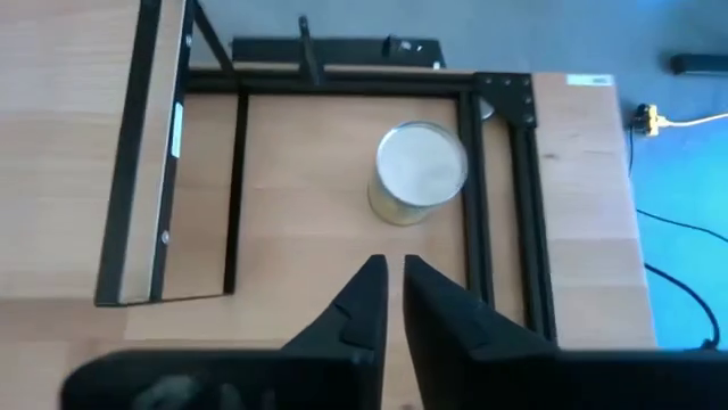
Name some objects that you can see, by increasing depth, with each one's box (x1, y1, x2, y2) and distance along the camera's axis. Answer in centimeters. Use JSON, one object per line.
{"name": "black metal frame", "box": [94, 0, 235, 308], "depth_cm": 19.1}
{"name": "white tin can", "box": [367, 122, 468, 226], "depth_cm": 28.0}
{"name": "black metal frame", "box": [180, 0, 556, 341], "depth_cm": 38.3}
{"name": "yellow cable connector", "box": [643, 105, 728, 137], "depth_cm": 104.0}

